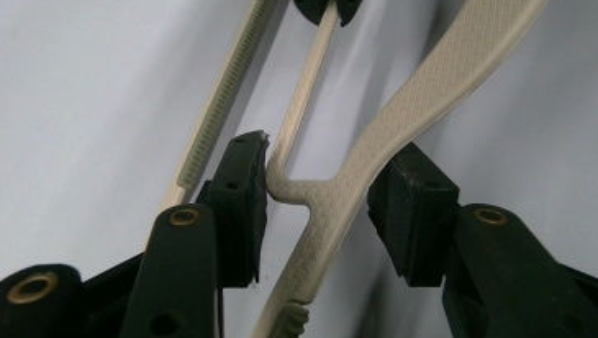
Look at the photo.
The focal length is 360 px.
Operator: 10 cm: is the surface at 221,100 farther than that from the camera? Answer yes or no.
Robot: Yes.
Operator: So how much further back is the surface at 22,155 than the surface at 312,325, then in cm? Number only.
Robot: 7.2
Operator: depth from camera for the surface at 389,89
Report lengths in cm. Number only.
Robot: 14.2
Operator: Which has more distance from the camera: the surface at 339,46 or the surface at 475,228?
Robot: surface at 339,46
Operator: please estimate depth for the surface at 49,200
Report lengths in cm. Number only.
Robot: 16.8
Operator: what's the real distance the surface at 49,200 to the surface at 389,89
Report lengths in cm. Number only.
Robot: 16.4
